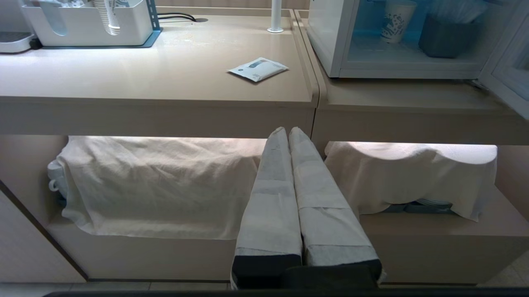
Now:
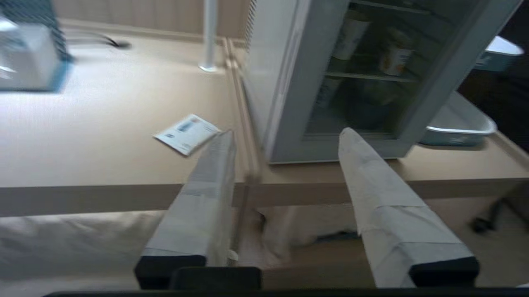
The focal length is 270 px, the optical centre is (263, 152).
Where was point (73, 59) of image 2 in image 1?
[161, 28]
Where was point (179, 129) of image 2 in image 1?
[249, 66]
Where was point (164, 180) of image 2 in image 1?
[236, 97]
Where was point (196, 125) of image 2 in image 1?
[264, 63]
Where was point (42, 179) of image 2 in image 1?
[137, 94]
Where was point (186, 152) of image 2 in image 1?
[256, 80]
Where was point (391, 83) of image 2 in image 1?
out of view
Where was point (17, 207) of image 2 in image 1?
[118, 122]
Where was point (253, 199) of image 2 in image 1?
[321, 128]
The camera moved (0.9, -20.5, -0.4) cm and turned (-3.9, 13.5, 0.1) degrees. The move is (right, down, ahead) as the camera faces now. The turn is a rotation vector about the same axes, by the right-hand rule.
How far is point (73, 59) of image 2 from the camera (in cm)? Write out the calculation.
Match in image 1: (161, 28)
Lens distortion: small
Without the rotation = (161, 28) rotated by (3.9, -13.5, -0.1) degrees = (73, -14)
Shift in y = -14 - 59 = -73 px
Pixels from centre = -14 - 152 = -166 px
Depth = (focal length · move down - pixels from centre · move ahead) / shift = (270 · (-20.5) - (-166) · (-0.4)) / (-73) = (-5535 - 66.4) / (-73) = -5601.4 / (-73) = 76.7 cm
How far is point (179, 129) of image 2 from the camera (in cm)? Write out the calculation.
Match in image 1: (249, 66)
Lens distortion: small
Without the rotation = (249, 66) rotated by (3.9, -13.5, -0.1) degrees = (182, 41)
Shift in y = 41 - 129 = -88 px
Pixels from centre = 41 - 152 = -111 px
Depth = (focal length · move down - pixels from centre · move ahead) / shift = (270 · (-20.5) - (-111) · (-0.4)) / (-88) = (-5535 - 44.4) / (-88) = -5579.4 / (-88) = 63.4 cm
